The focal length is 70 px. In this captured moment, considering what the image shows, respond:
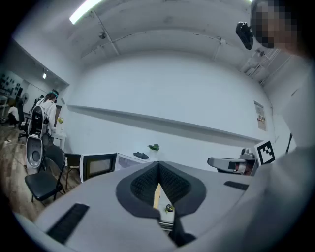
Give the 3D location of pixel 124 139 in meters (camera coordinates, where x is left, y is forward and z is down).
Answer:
(0.482, 1.028, 0.199)

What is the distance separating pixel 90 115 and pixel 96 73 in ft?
3.627

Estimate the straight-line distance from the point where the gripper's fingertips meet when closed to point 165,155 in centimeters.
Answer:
87.5

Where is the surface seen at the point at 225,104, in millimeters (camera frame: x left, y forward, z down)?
(-922, 788, -300)

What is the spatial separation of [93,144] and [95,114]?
585 millimetres

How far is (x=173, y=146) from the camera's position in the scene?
0.924 metres

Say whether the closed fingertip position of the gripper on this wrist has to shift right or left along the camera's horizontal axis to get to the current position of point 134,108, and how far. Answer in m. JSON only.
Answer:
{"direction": "left", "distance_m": 0.311}

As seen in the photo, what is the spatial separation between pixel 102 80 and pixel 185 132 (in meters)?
1.860

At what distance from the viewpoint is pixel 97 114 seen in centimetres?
119.8

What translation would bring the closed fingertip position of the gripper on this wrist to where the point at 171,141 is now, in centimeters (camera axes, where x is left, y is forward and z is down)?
(-17.1, 83.0, 14.2)

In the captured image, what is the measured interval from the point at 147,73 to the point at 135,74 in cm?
22.6

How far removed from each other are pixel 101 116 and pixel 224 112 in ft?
6.362

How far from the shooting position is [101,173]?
510 mm

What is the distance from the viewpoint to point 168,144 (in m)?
0.936

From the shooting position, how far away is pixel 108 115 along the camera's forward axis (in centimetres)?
114.7

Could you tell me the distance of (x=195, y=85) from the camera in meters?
0.885

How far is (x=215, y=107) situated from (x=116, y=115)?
144.1cm

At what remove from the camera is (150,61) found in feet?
3.611

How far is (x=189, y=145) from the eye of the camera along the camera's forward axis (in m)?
0.899

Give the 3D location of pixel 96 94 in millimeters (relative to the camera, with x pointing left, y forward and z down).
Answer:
(1197, 1142, -610)

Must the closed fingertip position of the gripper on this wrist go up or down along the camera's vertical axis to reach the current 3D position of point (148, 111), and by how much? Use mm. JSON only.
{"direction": "up", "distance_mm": 233}

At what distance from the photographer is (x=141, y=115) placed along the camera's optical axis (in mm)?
938
